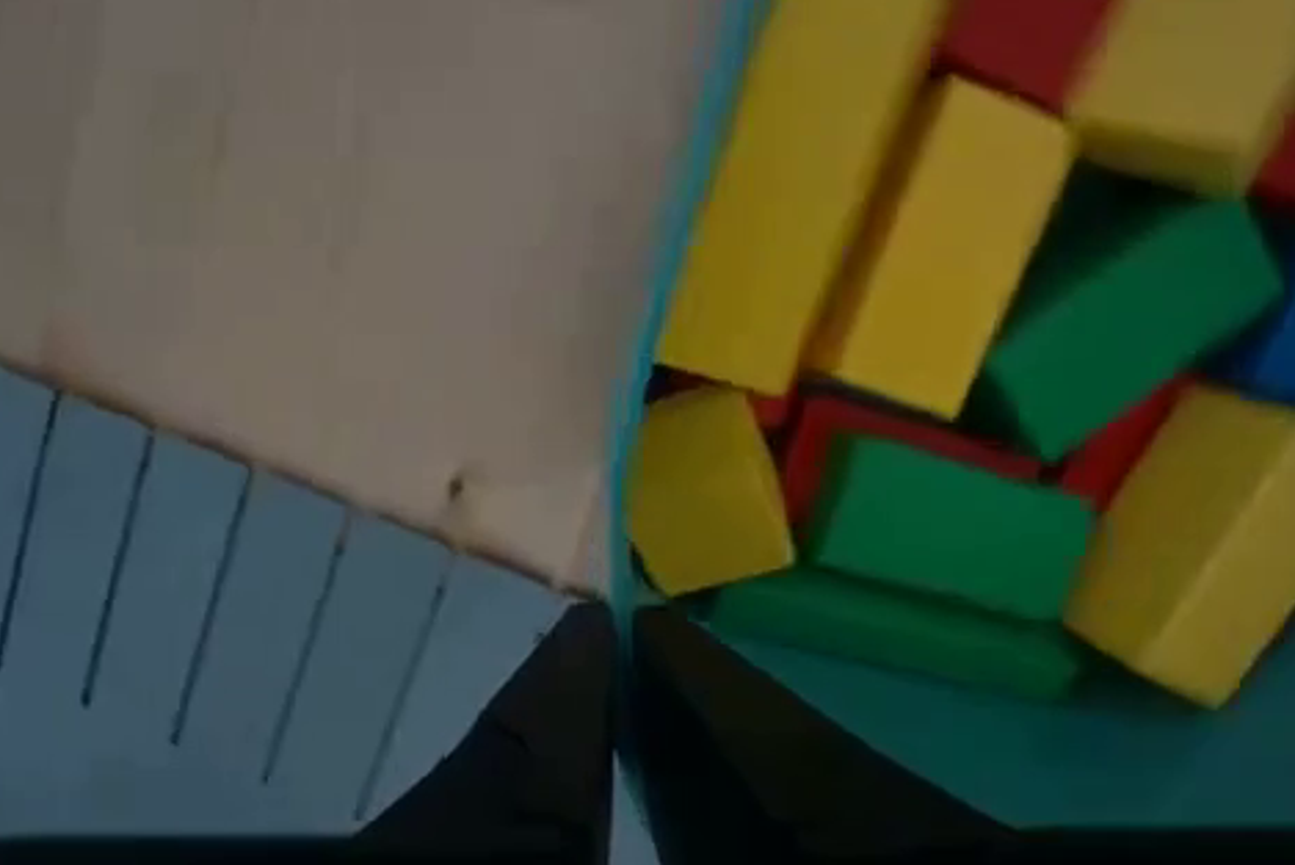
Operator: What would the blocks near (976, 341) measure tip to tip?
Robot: 2.6 in
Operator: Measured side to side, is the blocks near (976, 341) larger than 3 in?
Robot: no
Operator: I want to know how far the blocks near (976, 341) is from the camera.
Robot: 7.8 in
